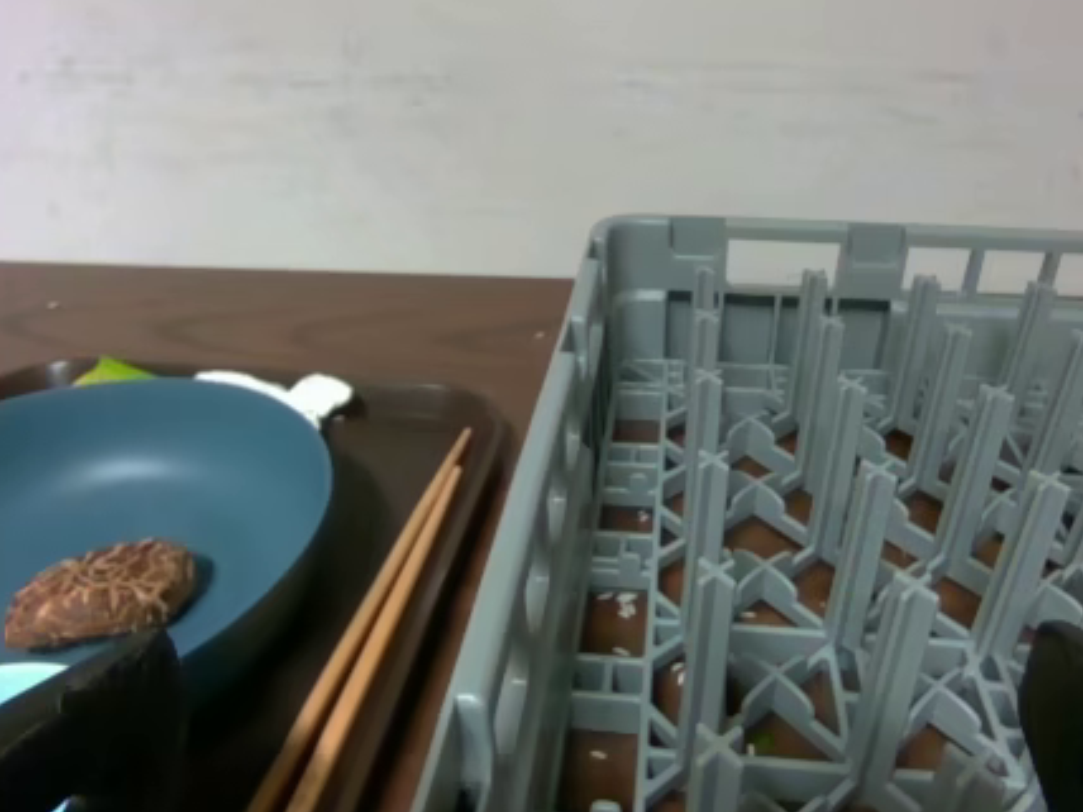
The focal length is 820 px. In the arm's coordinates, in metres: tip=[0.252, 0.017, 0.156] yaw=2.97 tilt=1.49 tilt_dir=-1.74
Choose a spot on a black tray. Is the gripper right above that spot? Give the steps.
Black tray: pixel (390, 438)
Where the gripper would land: below the picture
Gap right in the picture ~ -0.117 m
Gap up in the picture ~ 0.297 m
Picture right, in the arm's axes = (cos(yaw), sin(yaw)) = (cos(2.97), sin(2.97)) = (-0.985, 0.171)
Picture up, in the arm's axes = (-sin(yaw), cos(yaw)) = (-0.171, -0.985)
Move = gap right * picture right + gap up * picture up = -0.117 * (-0.985, 0.171) + 0.297 * (-0.171, -0.985) = (0.064, -0.313) m
Goal = tip + move = (0.252, 0.017) + (0.064, -0.313) = (0.316, -0.296) m
Length of the move = sqrt(0.064**2 + (-0.313)**2) = 0.319 m
Lined up (within 0.02 m)? 0.319 >= 0.02, so no
